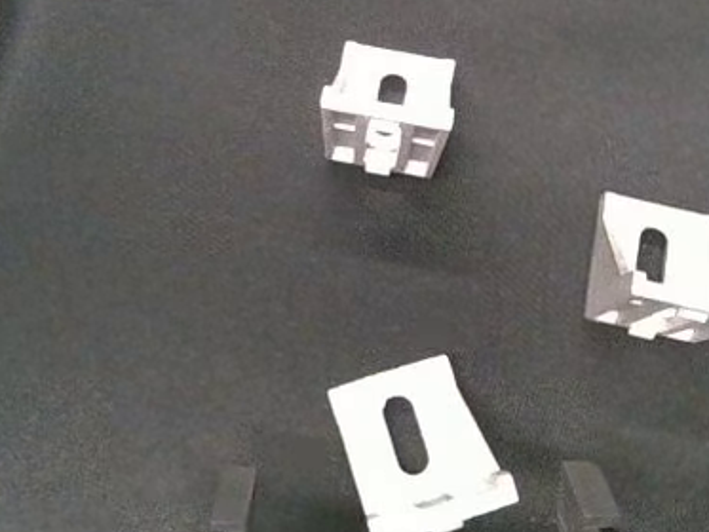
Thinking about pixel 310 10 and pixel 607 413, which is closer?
pixel 607 413

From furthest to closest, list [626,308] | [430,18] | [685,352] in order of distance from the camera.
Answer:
[430,18] → [685,352] → [626,308]

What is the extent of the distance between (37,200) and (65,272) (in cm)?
2.5

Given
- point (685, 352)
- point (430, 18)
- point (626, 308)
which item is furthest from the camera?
point (430, 18)

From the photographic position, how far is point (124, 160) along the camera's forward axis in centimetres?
23.0

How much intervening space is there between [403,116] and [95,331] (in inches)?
4.26

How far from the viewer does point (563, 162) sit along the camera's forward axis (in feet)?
0.770

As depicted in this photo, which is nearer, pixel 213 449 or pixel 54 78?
pixel 213 449

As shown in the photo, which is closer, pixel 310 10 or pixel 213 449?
pixel 213 449

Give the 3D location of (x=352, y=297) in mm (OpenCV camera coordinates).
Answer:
(-1, 9, 223)

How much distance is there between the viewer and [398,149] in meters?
0.212

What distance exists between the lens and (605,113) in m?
0.239

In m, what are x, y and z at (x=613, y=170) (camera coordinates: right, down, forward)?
(0.082, -0.030, 0.235)

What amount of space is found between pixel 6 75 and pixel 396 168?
128 millimetres

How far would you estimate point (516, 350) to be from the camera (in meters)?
0.222

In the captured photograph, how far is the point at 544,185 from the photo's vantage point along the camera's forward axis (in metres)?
0.233

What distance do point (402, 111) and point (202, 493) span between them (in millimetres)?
118

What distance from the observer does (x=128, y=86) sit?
235mm

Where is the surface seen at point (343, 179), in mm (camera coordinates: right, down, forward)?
(-4, -27, 231)

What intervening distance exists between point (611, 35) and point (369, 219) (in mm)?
104

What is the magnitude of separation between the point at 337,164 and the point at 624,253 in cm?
8.8

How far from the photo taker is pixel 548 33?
24.4 centimetres

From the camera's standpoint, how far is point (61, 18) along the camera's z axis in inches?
9.43
